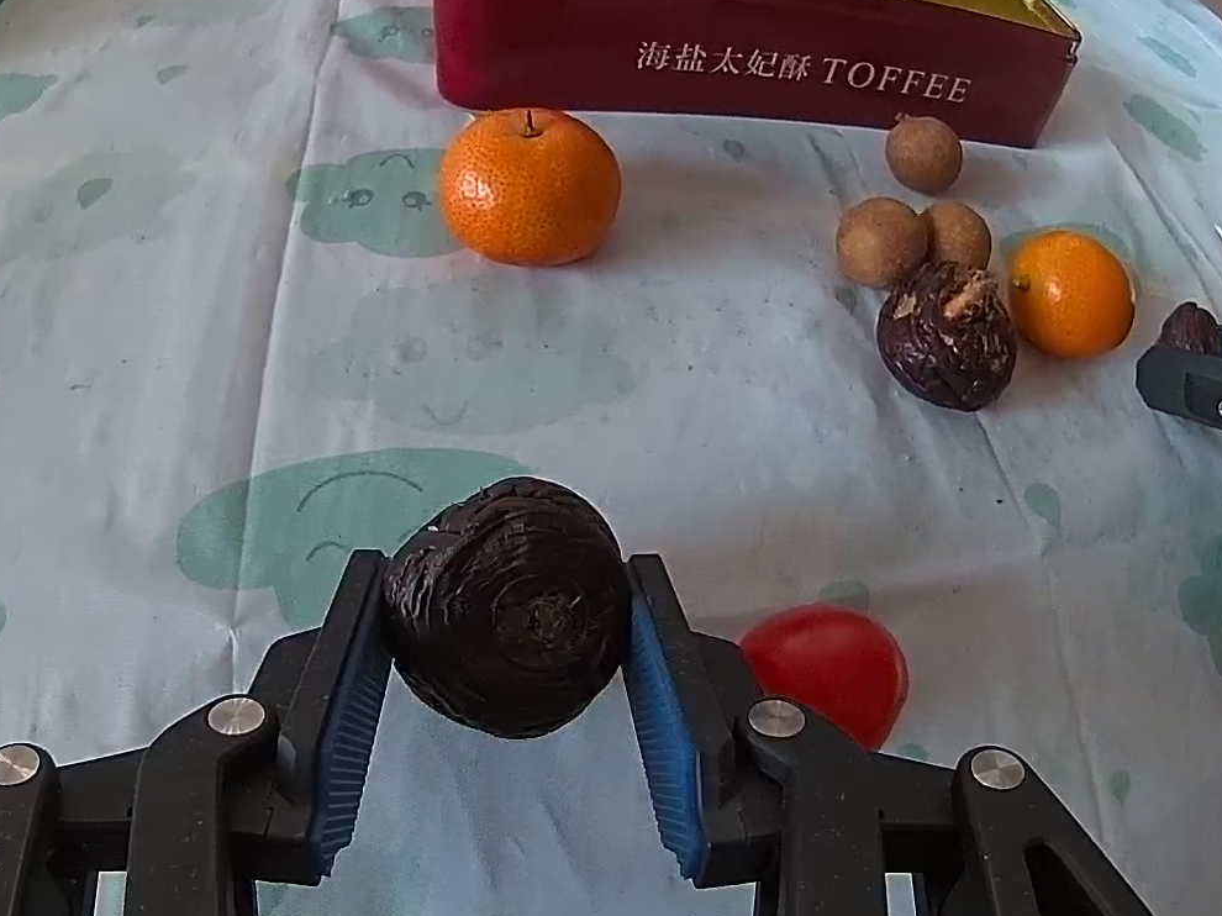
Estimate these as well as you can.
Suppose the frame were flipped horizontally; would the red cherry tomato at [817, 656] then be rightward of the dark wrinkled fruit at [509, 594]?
no
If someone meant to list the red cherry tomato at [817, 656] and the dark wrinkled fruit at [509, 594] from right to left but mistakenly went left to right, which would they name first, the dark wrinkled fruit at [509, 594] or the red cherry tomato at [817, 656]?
the dark wrinkled fruit
